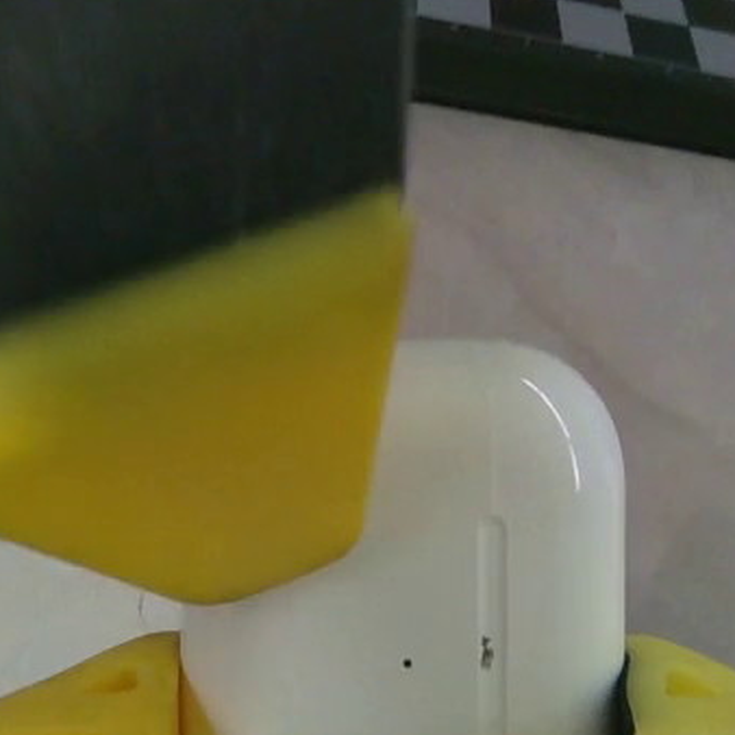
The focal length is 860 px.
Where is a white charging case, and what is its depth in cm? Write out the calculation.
Location: (401, 709)
Opposite edges: (185, 615), (623, 615)
Apparent span = 623 - 185 = 438 px
Actual span ≈ 4.1 cm
Depth = focal length × actual span / apparent span = 860 × 4.1 / 438 = 8.1 cm
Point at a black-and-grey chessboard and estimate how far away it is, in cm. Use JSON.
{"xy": [575, 14], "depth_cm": 46.7}
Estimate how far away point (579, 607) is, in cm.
7.7
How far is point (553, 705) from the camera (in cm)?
7.5
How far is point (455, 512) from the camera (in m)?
0.08
